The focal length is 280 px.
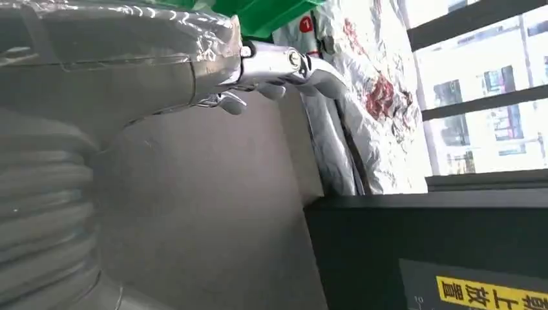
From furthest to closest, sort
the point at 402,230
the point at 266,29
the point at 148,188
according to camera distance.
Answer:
the point at 266,29, the point at 402,230, the point at 148,188

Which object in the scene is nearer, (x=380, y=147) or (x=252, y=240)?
(x=252, y=240)

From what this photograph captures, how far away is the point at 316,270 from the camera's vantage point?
0.951 ft

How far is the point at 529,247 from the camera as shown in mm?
169

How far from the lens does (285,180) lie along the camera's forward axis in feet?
0.90

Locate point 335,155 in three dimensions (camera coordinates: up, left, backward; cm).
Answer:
(0.0, -6.3, -31.3)

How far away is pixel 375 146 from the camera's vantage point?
1.022 ft

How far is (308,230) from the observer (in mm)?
289

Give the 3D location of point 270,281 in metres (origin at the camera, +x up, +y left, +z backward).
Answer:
(-0.109, 0.007, -0.238)

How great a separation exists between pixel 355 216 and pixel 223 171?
0.12 m

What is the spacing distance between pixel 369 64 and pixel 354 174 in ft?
0.45

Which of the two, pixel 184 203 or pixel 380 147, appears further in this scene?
pixel 380 147

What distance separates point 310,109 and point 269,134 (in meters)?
0.08

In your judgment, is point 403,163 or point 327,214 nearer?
point 327,214

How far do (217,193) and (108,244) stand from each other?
0.08 metres

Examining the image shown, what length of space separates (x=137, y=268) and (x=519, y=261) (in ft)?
0.77

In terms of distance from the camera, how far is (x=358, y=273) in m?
0.26

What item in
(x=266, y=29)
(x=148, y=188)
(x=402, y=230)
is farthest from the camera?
(x=266, y=29)

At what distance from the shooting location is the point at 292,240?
0.27m

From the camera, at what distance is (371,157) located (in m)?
0.31

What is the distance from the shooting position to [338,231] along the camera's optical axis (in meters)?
0.26

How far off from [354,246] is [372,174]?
0.304 feet

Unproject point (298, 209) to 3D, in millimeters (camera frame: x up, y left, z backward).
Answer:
(-55, -20, -283)
